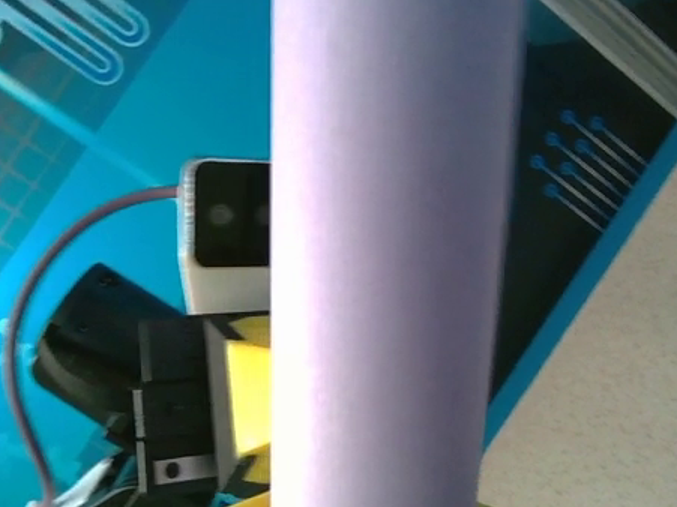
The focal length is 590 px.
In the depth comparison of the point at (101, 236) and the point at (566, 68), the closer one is the point at (101, 236).
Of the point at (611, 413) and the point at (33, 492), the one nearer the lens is the point at (611, 413).
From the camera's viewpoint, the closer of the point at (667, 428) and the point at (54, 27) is the point at (667, 428).
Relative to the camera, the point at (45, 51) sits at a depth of 680mm.
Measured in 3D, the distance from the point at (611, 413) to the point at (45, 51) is 718mm.
